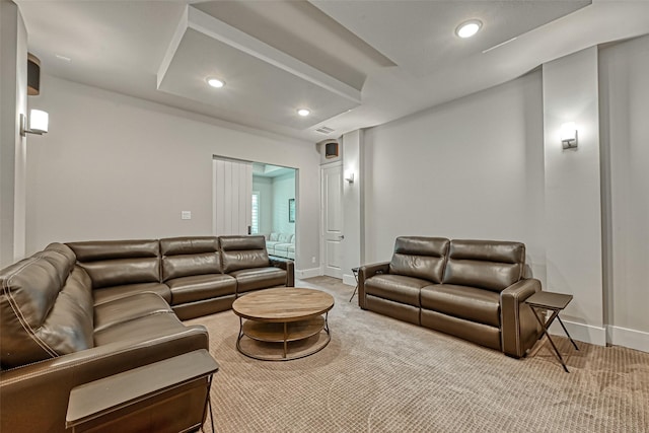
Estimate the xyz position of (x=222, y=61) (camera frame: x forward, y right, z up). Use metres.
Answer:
(2.56, -0.95, 1.45)

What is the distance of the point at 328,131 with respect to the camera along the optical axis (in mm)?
5223

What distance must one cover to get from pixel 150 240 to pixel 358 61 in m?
3.34

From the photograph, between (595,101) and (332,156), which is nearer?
(595,101)

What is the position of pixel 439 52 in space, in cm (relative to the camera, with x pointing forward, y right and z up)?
(258, 108, 154)

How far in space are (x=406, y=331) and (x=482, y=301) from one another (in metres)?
0.85

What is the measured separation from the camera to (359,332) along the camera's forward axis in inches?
117

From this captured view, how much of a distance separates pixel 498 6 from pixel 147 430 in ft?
11.1

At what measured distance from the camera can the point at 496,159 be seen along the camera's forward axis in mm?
3525

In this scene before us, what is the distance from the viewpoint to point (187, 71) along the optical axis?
108 inches

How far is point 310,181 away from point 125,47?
3823 mm

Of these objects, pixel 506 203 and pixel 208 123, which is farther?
pixel 208 123

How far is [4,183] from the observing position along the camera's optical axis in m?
2.11

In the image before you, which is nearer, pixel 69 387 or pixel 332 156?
pixel 69 387

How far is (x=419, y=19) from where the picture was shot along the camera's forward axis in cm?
213

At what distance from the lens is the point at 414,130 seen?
4.41m

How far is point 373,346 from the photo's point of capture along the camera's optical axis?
2.64 metres

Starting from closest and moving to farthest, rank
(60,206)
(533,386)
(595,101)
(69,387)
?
(69,387) → (533,386) → (595,101) → (60,206)

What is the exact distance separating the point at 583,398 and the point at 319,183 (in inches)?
200

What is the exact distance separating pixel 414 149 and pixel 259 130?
2818mm

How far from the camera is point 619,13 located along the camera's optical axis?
2264mm

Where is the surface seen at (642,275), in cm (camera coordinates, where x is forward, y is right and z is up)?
(258, 297, -55)

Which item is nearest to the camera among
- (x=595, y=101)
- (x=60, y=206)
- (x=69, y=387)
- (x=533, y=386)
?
(x=69, y=387)
